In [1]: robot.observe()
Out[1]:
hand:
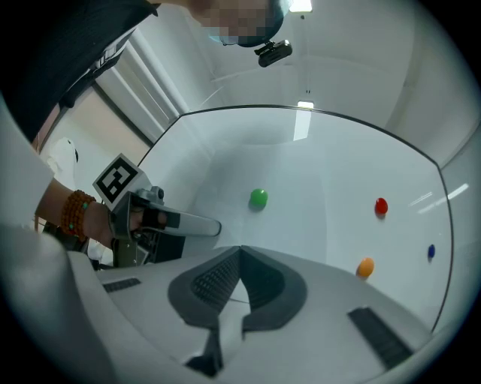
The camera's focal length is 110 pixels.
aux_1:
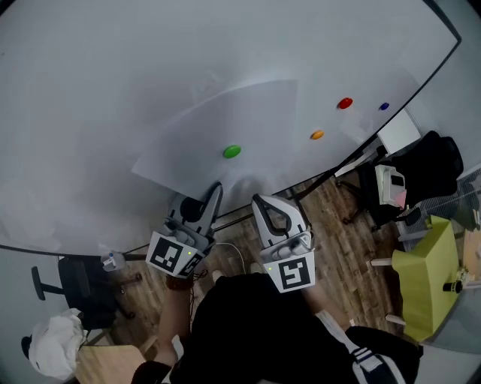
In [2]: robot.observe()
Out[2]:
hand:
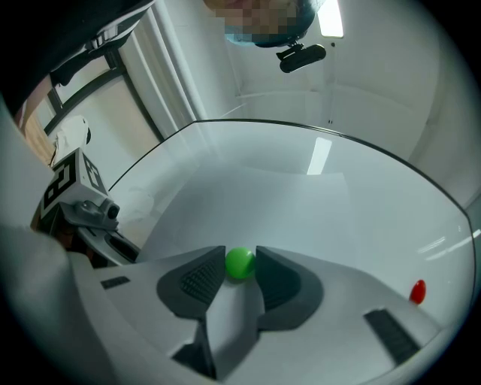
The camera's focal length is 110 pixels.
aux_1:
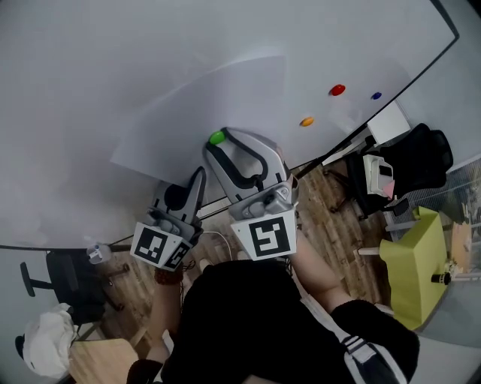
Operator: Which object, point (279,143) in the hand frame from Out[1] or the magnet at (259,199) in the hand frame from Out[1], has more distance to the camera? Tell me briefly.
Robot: That would be point (279,143) in the hand frame from Out[1].
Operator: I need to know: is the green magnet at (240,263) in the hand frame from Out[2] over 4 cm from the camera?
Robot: yep
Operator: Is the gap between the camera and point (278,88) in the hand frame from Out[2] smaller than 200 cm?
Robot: yep
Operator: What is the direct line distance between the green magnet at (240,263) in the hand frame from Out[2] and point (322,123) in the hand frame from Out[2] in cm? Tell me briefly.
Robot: About 187.7 cm apart.
